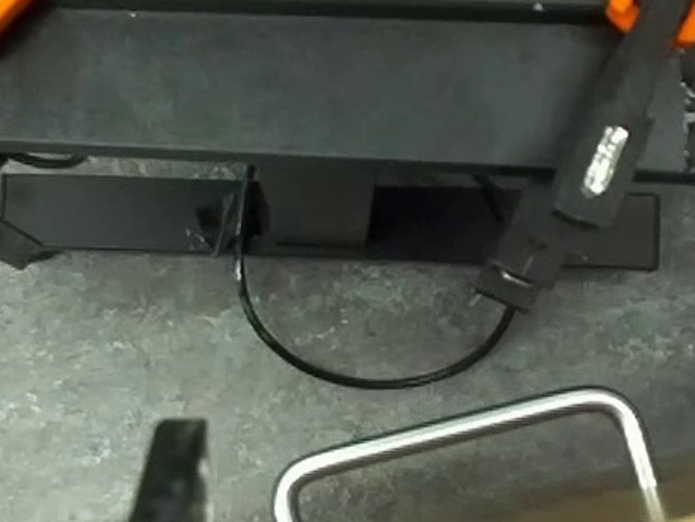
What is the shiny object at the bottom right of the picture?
A bent silver metal bar
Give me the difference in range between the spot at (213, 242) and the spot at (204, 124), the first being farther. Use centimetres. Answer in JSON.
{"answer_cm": 67.3}
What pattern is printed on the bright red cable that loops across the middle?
The cable is black, not red.
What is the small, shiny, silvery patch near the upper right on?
The silvery patch is on a long black object.
